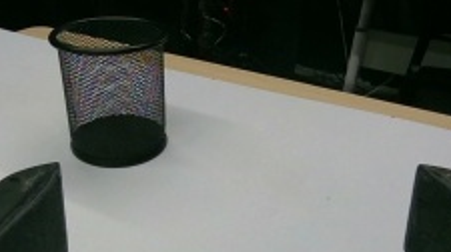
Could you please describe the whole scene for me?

A black mesh holder, round and open at the top, stands on a white tabletop with a light tan edge. Two dark gripper fingers show at the lower left and lower right corners. The background beyond the table is mostly dark, with a pale pole-like shape towards the right.

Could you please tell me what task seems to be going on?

Possibly reaching for an item on the table.

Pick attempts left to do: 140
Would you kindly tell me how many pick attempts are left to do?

140 pick attempts.

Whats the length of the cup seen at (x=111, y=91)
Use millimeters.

124 mm.

